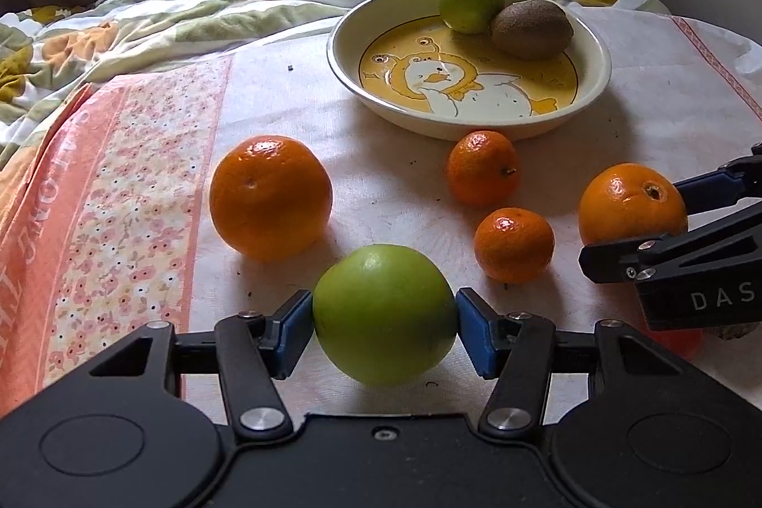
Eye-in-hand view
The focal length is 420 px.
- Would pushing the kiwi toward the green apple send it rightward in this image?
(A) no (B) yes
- A
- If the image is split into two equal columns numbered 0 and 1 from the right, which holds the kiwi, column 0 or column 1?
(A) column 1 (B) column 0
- B
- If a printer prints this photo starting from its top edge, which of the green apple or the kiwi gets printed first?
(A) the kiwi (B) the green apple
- A
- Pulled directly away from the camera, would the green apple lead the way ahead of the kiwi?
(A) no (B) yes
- A
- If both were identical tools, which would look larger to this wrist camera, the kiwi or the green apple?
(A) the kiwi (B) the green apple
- B
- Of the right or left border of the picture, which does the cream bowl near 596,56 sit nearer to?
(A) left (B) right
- B
